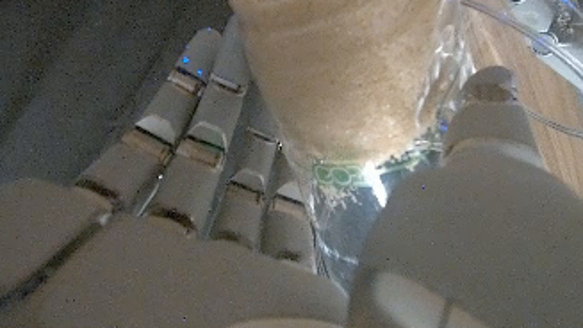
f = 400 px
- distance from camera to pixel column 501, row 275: 5 cm
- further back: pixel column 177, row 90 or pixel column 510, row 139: pixel column 177, row 90
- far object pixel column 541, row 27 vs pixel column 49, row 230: pixel column 541, row 27
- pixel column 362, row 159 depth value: 11 cm
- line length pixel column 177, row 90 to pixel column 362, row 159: 6 cm
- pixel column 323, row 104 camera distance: 10 cm
